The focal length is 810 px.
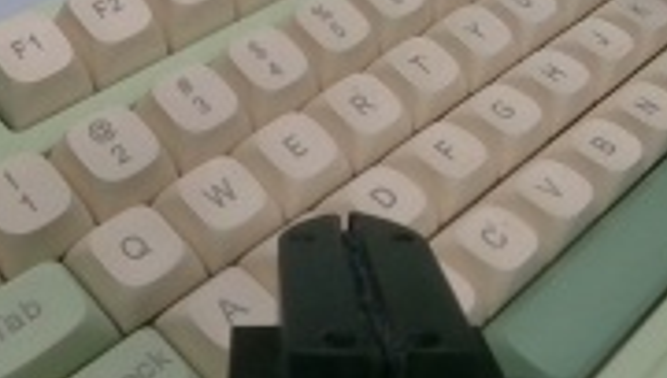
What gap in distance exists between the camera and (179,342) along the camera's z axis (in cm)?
12.6

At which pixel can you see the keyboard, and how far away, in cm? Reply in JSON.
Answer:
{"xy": [364, 109], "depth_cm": 16.4}

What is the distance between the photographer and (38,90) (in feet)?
0.481

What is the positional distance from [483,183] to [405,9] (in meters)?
0.046

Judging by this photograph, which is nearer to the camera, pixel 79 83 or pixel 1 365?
pixel 1 365

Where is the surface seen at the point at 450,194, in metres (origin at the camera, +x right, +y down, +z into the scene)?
(0.022, 0.001, 0.156)

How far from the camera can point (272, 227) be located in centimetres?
14.6

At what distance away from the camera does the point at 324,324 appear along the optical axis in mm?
75

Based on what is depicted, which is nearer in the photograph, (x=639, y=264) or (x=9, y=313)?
(x=9, y=313)

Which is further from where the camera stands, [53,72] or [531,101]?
[531,101]

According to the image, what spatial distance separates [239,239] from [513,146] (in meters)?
0.062

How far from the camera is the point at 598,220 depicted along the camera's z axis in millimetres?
165

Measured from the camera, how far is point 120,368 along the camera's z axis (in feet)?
0.392

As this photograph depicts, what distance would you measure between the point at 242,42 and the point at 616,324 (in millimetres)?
88

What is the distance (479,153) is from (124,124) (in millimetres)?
69

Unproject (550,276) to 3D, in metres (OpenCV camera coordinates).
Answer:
(0.039, 0.016, 0.151)

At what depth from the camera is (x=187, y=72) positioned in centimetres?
15.5

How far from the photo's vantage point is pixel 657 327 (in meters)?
0.151
